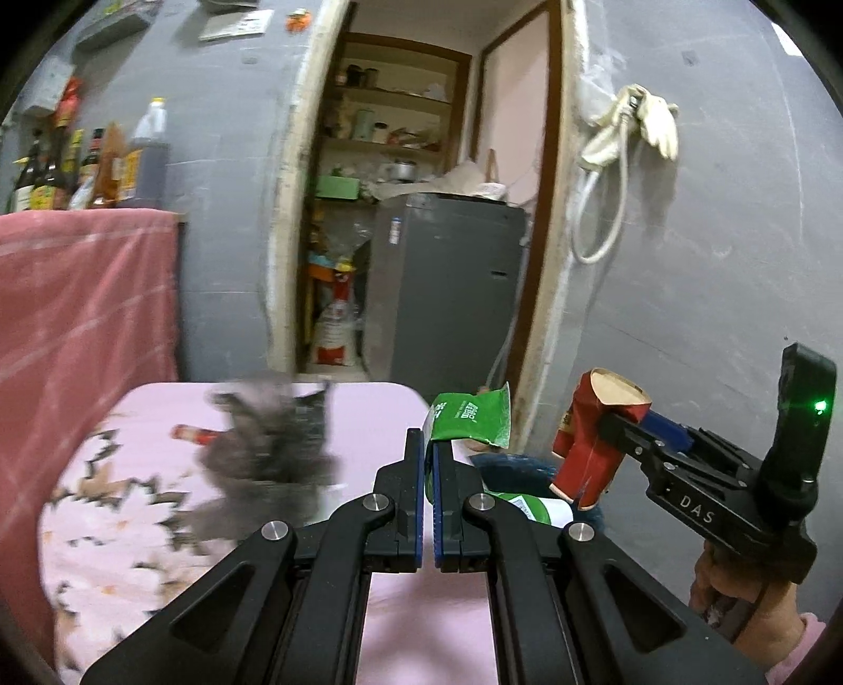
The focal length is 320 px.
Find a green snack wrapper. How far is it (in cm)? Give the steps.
Pixel: (471, 417)
Opposite edges: (426, 418), (510, 417)
Size in pixels = sqrt((510 - 426)**2 + (418 - 417)**2) = 84 px
Actual size ~ 3.4 cm
Depth = focal length * actual size / size in pixels = 320 * 3.4 / 84 = 13.0 cm
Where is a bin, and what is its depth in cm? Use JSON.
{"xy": [521, 466], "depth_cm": 50.8}
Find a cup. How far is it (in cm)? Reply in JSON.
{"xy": [592, 442], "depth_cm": 17.8}
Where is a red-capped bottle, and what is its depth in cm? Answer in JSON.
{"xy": [193, 434], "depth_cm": 28.5}
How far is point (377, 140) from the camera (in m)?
1.62
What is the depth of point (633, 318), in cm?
70.4
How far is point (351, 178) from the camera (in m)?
1.55
